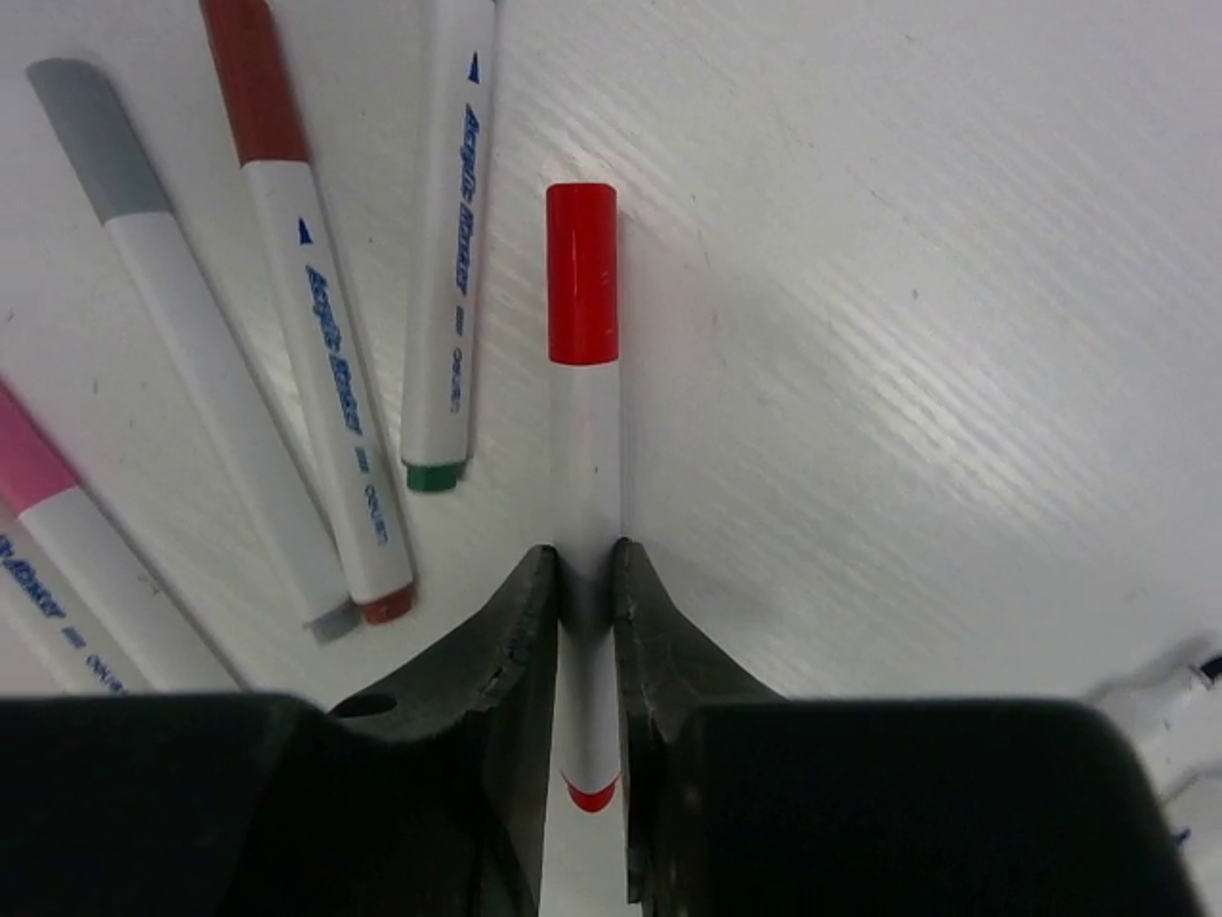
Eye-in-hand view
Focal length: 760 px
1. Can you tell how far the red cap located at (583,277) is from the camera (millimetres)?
129 mm
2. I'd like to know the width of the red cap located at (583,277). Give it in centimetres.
1.2 cm
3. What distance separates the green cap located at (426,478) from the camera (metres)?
0.149 m
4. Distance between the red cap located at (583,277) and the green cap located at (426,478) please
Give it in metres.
0.051 m
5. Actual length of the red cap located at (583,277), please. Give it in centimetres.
3.0 cm
